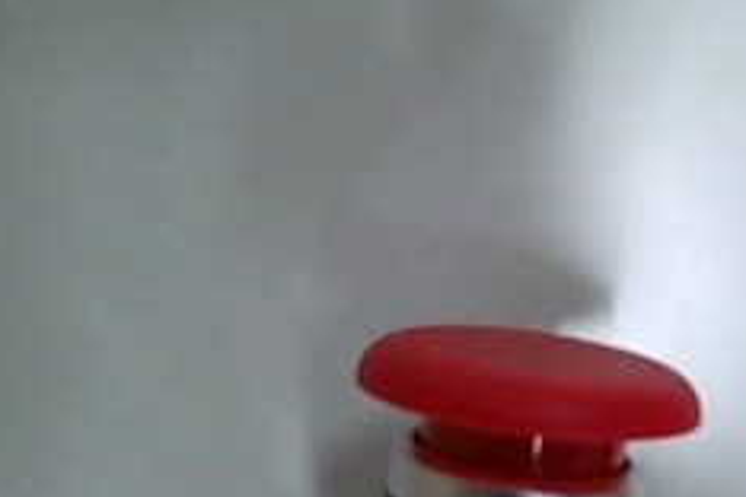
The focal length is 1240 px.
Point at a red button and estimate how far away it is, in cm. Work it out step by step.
Position in the image: (521, 390)
Endpoints: (368, 390), (692, 426)
Size in the image = sqrt((692 - 368)**2 + (426 - 390)**2) = 326 px
True size ~ 3.6 cm
Distance from the camera = focal length * true size / size in the image = 1240 * 3.6 / 326 = 13.7 cm
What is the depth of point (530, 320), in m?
0.20
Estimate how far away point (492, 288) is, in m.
0.20
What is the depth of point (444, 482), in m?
0.13
